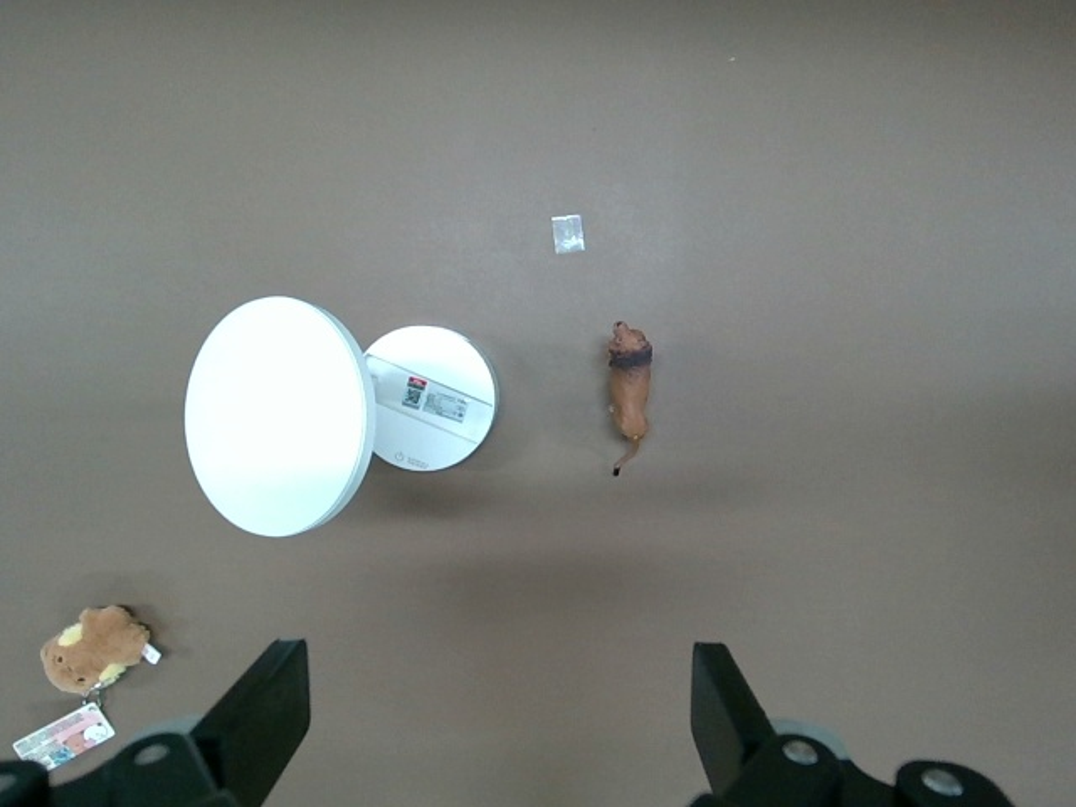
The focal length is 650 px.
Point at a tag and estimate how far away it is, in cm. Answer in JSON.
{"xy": [84, 730], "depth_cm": 57.9}
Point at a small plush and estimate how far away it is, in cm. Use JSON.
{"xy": [91, 654], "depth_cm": 54.2}
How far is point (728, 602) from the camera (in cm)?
56.7
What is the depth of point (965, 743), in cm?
57.8
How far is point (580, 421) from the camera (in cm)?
55.3
